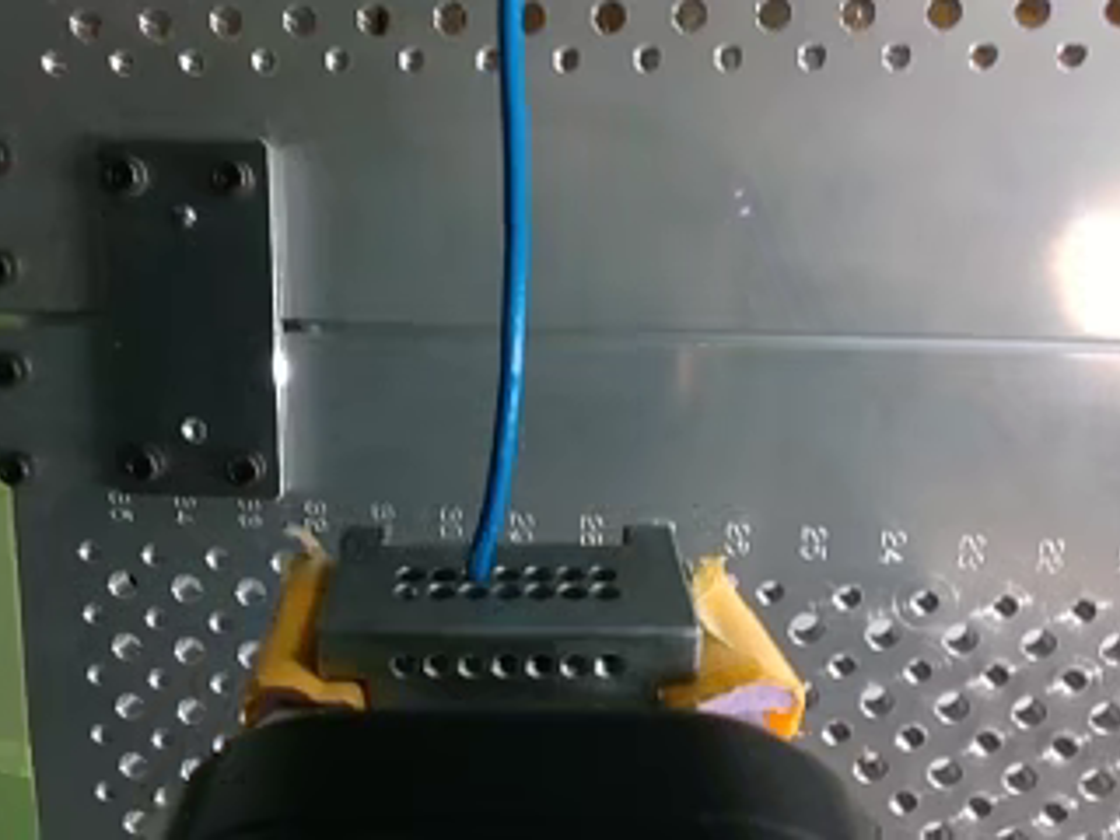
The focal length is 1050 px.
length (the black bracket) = 10 cm
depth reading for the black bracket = 30 cm
